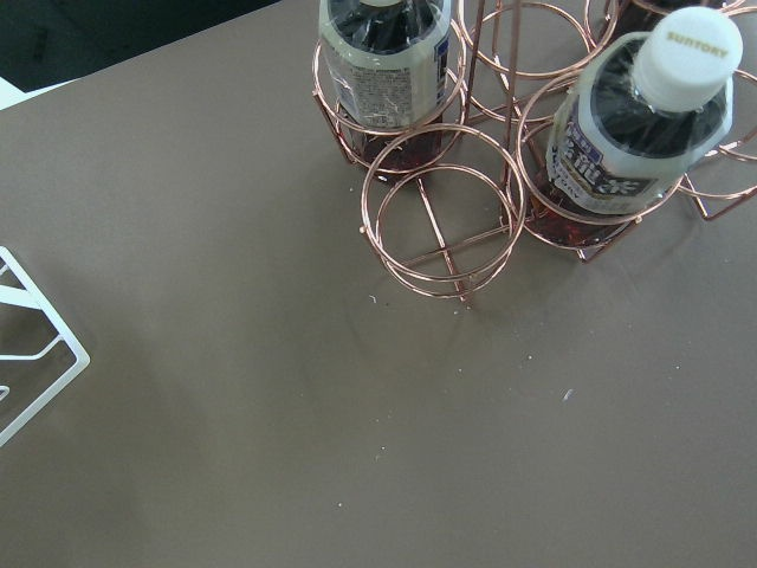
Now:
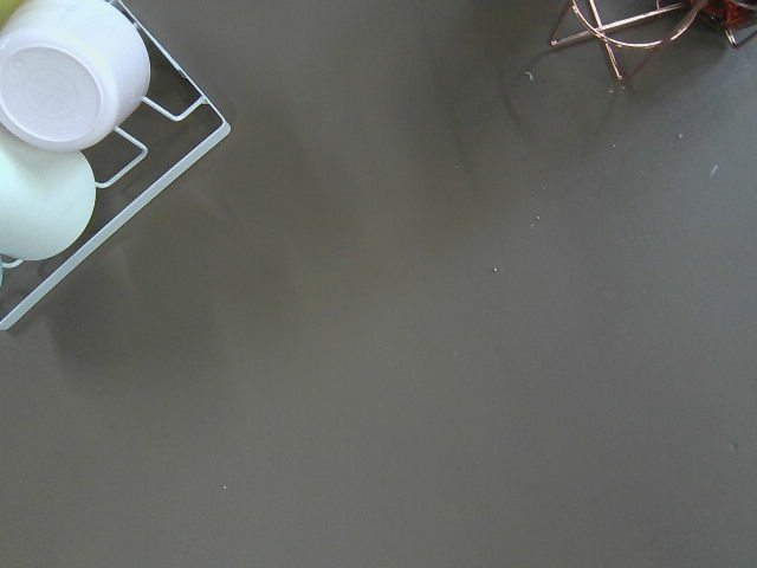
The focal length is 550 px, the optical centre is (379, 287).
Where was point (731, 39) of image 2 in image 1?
[580, 255]
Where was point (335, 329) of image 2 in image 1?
out of view
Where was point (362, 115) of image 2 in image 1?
[211, 344]
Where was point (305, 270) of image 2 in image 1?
[153, 506]
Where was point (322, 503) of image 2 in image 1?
out of view
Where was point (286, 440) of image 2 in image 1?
out of view
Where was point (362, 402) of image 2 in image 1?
out of view
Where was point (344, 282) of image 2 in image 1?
[190, 520]
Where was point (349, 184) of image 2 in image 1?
[197, 415]
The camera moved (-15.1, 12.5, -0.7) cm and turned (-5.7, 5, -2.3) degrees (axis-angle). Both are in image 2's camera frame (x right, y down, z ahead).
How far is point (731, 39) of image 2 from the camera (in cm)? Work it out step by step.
Same point in image 1: (580, 255)
Lens distortion: small
Without the rotation = (580, 255) rotated by (5.7, -5, 2.3) degrees = (531, 208)
Disparity in x = 531 - 731 = -200 px
Pixels from centre = 531 - 379 = 152 px
Depth = (focal length * move right - pixels from centre * move ahead) / disparity = (550 * (-15.1) - 152 * (-0.7)) / (-200) = (-8305 - (-106.4)) / (-200) = -8198.6 / (-200) = 41.0 cm
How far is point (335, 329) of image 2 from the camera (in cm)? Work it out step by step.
Same point in image 1: out of view, so can't triangulate
Estimated depth ≈ 39.8 cm
